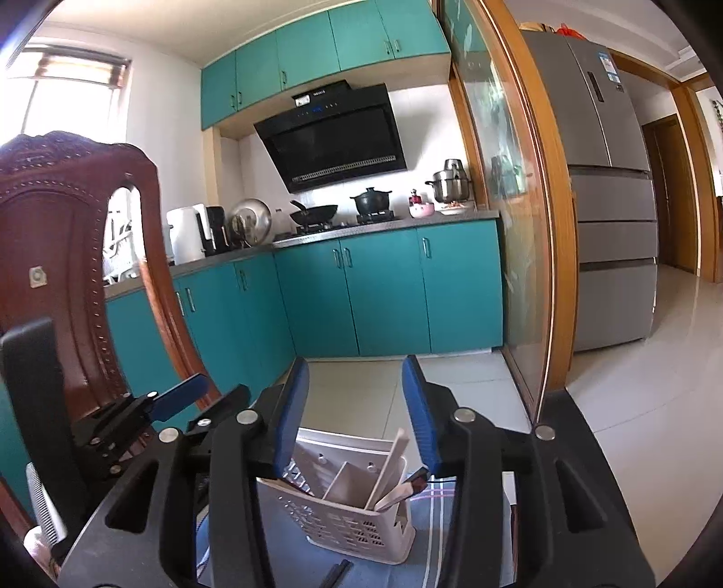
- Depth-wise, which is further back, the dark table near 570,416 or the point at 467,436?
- The dark table near 570,416.
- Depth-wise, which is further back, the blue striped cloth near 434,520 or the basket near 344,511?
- The blue striped cloth.
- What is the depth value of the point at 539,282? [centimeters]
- 82.7 centimeters.
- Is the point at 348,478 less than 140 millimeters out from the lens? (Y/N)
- N.
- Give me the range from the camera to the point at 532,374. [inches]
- 35.8 inches.
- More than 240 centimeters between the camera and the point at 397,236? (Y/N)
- N.
